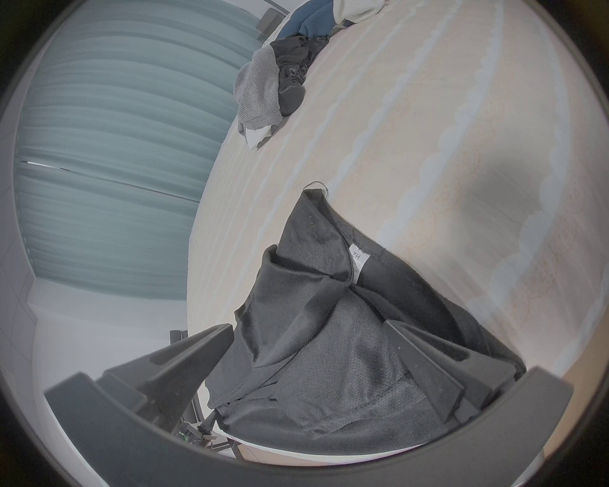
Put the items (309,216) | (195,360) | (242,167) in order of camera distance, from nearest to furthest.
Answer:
(195,360) → (309,216) → (242,167)

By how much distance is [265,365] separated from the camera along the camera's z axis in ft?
0.55

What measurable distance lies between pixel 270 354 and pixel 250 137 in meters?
0.39

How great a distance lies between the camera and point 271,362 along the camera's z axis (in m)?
0.16

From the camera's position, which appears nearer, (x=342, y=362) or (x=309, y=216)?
(x=342, y=362)

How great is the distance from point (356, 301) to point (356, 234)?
0.05 meters

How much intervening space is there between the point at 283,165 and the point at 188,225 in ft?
5.63

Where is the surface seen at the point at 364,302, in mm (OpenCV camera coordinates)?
(42, 40, 106)

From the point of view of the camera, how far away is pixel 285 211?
0.695 feet

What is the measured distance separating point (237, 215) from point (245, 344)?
260 mm

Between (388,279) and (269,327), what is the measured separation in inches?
5.81

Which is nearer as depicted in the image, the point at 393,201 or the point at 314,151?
the point at 393,201

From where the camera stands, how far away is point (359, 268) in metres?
0.12

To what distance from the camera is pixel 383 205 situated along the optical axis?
0.387 feet

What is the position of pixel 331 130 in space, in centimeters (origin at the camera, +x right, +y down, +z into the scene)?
(3.4, -13.8, 17.4)

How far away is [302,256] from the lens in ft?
0.54

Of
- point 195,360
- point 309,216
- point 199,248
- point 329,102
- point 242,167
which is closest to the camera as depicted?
point 195,360

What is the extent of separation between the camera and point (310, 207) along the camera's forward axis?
153 mm

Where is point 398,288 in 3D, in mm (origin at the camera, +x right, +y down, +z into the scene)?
(60, 29, 94)

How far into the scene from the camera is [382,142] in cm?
12.4

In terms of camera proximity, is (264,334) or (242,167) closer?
(264,334)

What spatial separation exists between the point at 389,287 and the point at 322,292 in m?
0.05

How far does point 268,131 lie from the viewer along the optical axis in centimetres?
28.2
